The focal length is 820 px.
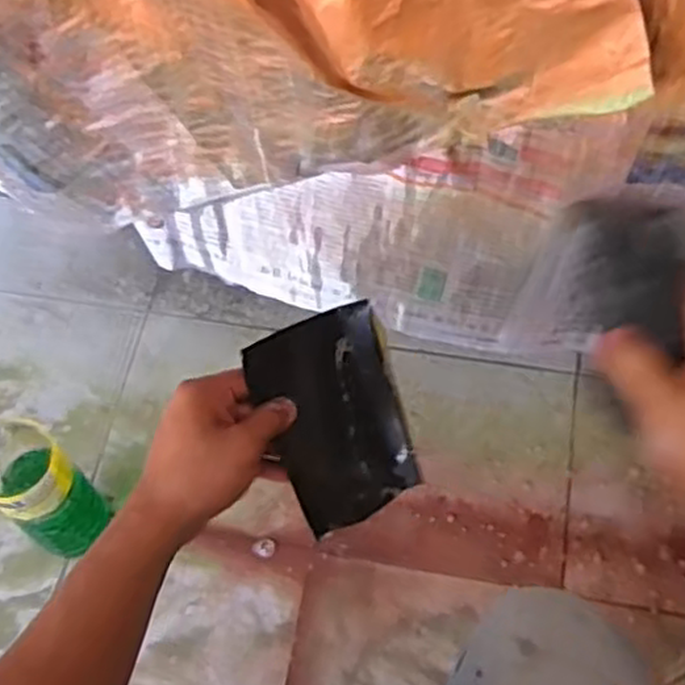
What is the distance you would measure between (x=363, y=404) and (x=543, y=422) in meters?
0.577

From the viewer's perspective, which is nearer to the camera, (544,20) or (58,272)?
(544,20)

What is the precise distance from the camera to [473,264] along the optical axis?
636mm

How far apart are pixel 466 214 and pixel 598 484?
1.858 ft

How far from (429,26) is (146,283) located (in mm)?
818

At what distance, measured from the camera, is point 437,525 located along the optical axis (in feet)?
3.306

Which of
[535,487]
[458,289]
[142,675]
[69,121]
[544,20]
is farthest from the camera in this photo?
[535,487]

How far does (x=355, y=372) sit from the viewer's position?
58.1 centimetres

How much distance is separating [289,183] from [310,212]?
3.4 centimetres

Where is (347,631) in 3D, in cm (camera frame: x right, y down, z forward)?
(0.7, 34.4, 94.5)

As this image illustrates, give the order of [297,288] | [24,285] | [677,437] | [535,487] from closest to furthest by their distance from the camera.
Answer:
1. [677,437]
2. [297,288]
3. [535,487]
4. [24,285]

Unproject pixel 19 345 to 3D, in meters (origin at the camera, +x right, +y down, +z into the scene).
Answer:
(-0.466, 0.005, 1.174)

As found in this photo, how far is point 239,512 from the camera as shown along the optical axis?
101.8 centimetres

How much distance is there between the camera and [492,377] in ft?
3.708

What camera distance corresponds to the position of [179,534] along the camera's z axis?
1.557 ft

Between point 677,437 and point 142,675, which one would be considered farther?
point 142,675

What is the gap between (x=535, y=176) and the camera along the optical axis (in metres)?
0.557

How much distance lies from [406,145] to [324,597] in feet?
1.995

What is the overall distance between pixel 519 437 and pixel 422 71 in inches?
26.47

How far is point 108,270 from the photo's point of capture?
1.237 metres

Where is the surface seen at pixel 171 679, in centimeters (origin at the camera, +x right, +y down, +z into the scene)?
(-20.1, 39.6, 92.6)

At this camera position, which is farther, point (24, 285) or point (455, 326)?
point (24, 285)

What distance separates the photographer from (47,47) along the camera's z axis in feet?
1.815
